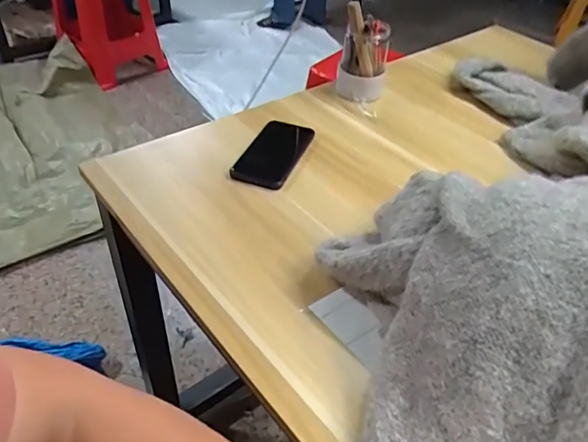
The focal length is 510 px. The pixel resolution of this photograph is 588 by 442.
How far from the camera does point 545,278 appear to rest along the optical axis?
0.389m

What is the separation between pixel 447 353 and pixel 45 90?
2.214m

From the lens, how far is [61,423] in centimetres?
26.7

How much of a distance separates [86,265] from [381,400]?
1231 millimetres

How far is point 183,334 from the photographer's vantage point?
1.292m

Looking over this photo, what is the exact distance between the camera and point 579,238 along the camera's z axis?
40.0 cm

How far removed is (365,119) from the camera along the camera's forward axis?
2.804ft

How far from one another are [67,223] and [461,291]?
1.384m

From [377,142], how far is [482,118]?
0.290 meters

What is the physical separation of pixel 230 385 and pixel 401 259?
2.582 ft

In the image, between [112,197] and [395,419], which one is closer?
[395,419]

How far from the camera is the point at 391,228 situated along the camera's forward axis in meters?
0.517

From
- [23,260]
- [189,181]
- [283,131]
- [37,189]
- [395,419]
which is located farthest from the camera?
[37,189]

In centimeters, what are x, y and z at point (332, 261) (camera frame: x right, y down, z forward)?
(3.8, 4.0, 51.3)

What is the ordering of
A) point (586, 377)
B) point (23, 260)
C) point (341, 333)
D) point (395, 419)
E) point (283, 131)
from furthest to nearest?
point (23, 260)
point (283, 131)
point (341, 333)
point (395, 419)
point (586, 377)

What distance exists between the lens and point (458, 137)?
94.7 cm

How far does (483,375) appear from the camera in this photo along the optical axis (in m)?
0.383

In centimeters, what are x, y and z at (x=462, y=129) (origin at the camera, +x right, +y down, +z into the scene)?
(31.3, -16.9, 94.6)

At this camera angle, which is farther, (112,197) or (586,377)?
(112,197)

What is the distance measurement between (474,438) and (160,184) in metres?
0.481

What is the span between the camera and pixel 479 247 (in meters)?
0.426

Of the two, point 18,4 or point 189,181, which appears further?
point 18,4

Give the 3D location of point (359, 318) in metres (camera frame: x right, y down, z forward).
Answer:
(0.067, 0.100, 0.521)
